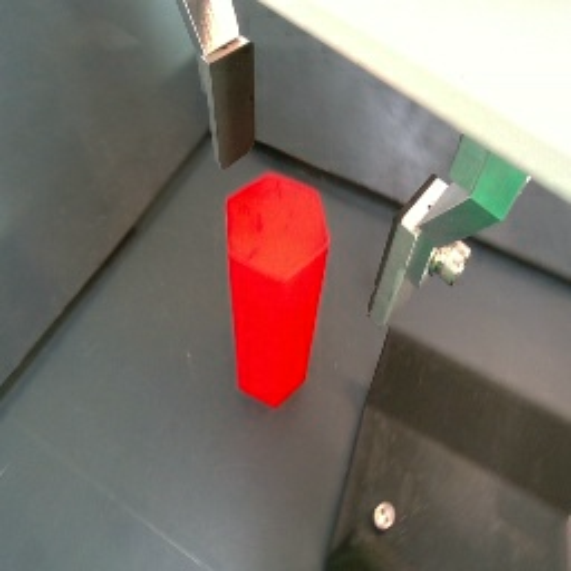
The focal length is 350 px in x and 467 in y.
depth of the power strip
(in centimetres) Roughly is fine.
I can't spot any power strip.
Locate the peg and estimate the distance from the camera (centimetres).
(275,279), 15 centimeters
